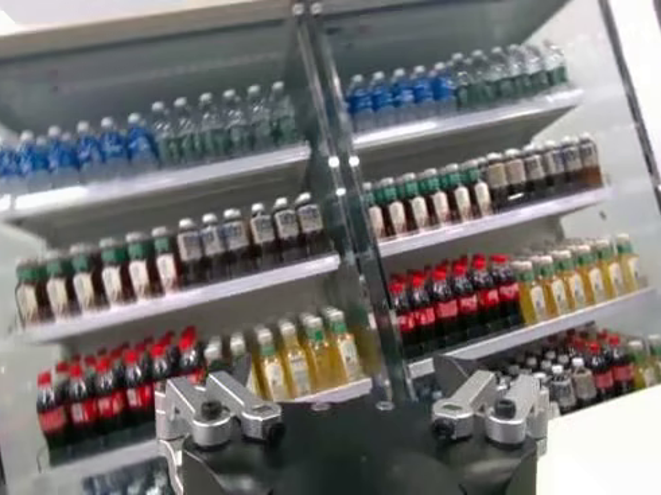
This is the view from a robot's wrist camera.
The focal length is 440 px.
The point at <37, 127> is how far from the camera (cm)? 132.9
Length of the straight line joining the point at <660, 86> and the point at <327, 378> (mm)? 2265
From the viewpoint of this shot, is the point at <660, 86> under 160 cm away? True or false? False
